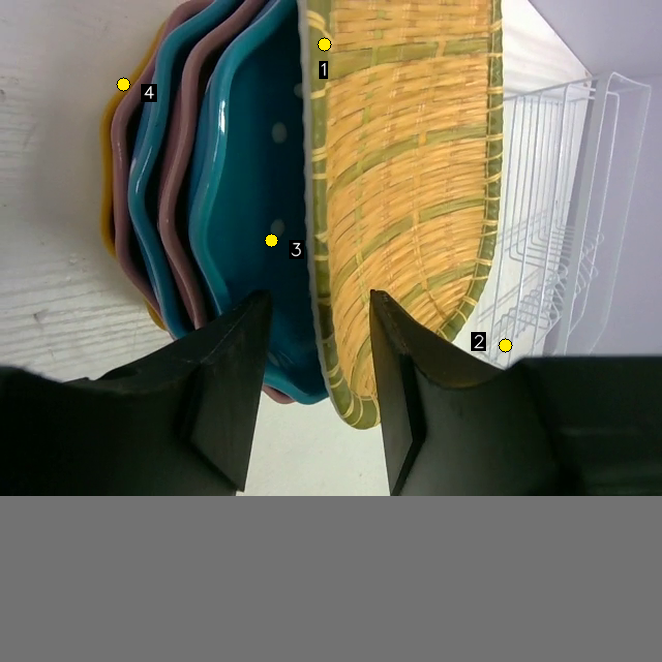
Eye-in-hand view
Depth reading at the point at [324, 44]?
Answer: 11.1 centimeters.
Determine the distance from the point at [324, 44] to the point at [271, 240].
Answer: 6.2 centimeters.
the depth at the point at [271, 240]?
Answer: 13.7 centimeters.
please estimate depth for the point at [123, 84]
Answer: 18.0 centimeters.
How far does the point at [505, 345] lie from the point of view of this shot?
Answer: 66.3 centimeters.
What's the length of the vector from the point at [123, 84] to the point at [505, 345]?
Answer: 65.3 centimeters.
